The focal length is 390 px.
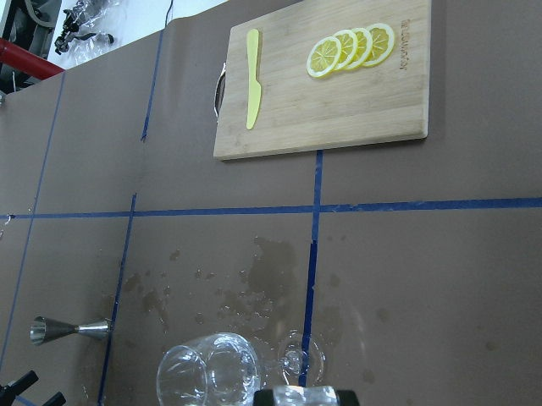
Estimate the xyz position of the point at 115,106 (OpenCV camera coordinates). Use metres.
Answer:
(-0.347, -0.211, 0.869)

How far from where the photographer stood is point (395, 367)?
1.395ft

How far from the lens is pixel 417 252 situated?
439 mm

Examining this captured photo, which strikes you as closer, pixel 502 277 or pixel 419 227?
pixel 502 277

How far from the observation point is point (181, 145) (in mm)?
711

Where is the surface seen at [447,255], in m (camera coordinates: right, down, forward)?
(0.189, 0.058, 0.421)

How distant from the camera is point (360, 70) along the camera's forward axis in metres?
0.513

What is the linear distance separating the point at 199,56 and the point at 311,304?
0.507m

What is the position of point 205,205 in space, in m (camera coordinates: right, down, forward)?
(-0.109, 0.007, 0.643)

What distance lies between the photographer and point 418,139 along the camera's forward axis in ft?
1.530

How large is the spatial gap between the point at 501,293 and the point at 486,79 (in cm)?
23.4

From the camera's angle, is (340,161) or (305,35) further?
(305,35)

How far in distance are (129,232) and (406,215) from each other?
0.517 m

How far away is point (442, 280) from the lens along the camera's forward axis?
41.8 cm

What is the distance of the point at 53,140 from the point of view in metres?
1.005

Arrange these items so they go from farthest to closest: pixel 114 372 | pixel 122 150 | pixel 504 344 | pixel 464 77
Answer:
pixel 122 150 → pixel 114 372 → pixel 464 77 → pixel 504 344

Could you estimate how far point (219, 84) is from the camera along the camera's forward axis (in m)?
0.688

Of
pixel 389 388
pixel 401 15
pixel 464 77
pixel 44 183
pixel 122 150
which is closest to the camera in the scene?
pixel 389 388

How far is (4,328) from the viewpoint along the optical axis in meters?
0.937

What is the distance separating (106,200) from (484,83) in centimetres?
70.3

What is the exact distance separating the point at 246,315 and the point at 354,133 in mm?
289

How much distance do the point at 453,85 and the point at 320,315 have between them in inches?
12.56
